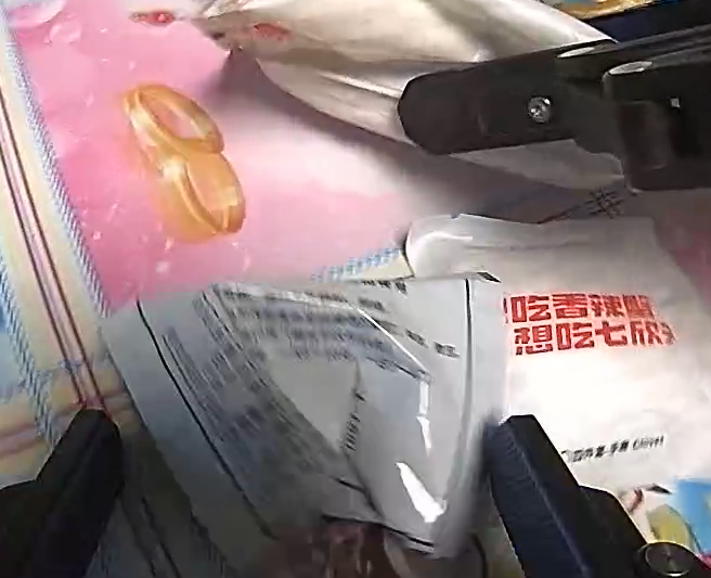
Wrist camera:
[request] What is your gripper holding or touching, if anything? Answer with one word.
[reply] Pouch
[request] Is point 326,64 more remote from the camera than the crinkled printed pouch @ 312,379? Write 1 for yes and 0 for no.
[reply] 1
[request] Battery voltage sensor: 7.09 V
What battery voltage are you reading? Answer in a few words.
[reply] 7.09 V
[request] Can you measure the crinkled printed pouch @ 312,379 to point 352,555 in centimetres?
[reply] 3.5
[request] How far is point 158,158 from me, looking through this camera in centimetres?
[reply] 15.8
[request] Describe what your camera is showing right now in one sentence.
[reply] A crinkled, printed plastic pouch is between two dark gripper jaws, above a pink patterned tablecloth with a gold ring design, with a white packet with red Chinese lettering to the right and another pale packet at the top.
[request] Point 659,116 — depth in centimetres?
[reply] 8.6
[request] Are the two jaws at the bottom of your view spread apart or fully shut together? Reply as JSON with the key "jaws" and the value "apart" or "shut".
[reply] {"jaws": "apart"}
